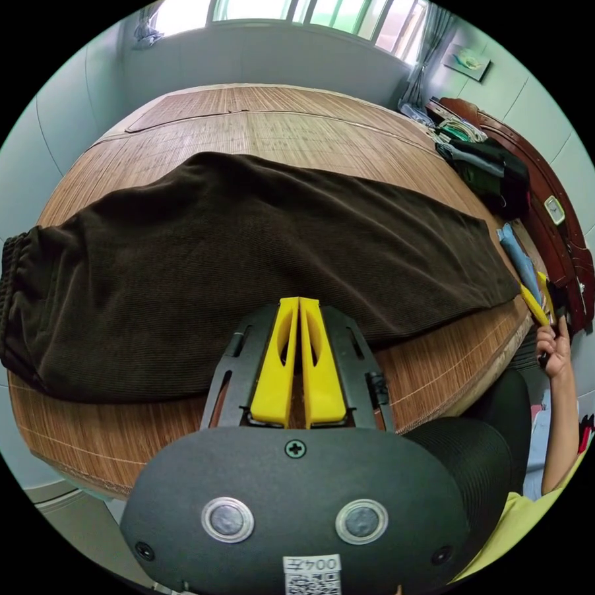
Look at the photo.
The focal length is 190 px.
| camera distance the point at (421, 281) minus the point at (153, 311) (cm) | 6.9 |
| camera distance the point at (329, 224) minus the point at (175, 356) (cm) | 9.0 |
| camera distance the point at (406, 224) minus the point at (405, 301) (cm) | 6.2 |
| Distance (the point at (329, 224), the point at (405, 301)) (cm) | 13.2 |
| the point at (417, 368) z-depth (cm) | 18.6 |
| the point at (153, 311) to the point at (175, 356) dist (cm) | 5.0 |
